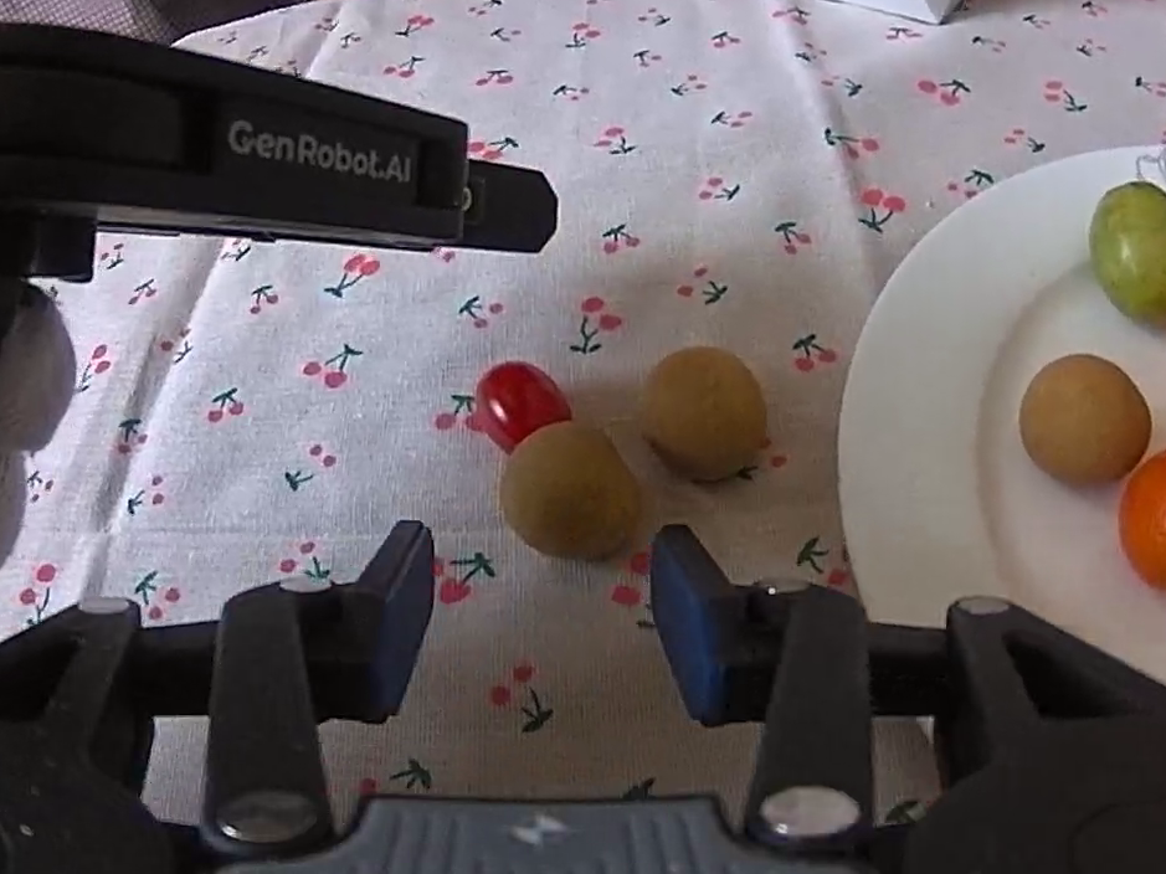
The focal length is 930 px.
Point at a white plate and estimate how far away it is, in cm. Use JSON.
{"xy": [945, 503], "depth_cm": 16.9}
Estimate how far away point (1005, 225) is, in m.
0.212
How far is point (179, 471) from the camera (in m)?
0.231
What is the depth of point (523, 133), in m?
0.305
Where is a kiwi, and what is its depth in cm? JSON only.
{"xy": [565, 481], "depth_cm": 17.9}
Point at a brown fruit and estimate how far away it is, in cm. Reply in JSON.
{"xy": [1083, 414], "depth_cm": 15.9}
